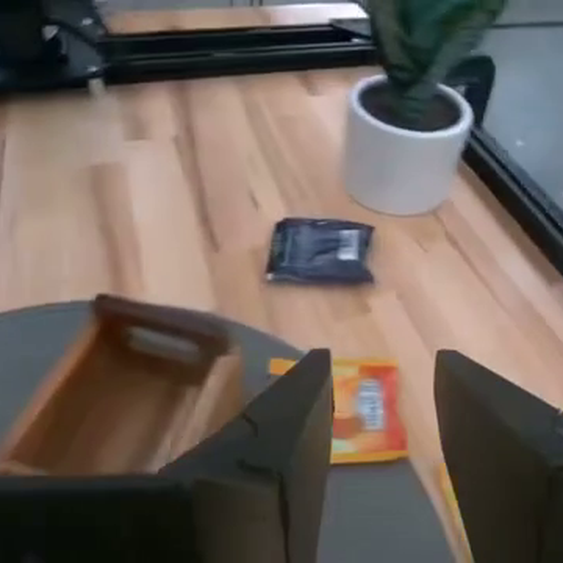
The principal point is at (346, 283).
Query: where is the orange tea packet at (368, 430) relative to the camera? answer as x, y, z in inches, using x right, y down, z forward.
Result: (0.6, 3.1, 10.8)
